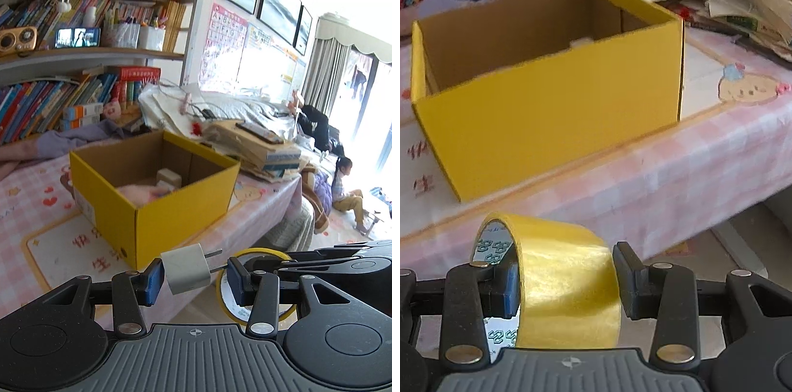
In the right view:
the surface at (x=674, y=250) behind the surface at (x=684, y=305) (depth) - 1032 mm.
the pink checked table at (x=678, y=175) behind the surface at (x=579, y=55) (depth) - 91 mm.
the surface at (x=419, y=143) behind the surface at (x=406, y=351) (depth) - 334 mm.
